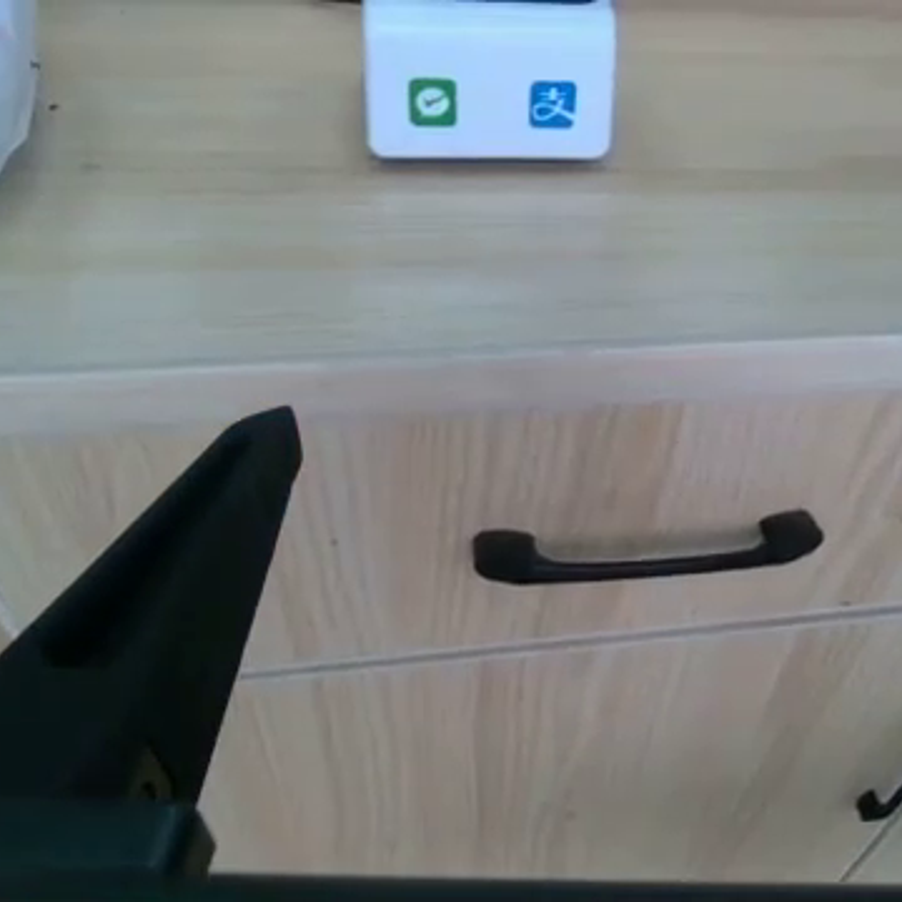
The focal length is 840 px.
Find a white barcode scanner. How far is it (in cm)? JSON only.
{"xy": [492, 71], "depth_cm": 29.7}
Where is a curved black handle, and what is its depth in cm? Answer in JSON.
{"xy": [507, 562], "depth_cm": 27.0}
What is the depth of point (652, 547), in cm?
28.8
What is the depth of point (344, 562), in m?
0.270
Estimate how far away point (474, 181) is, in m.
0.314
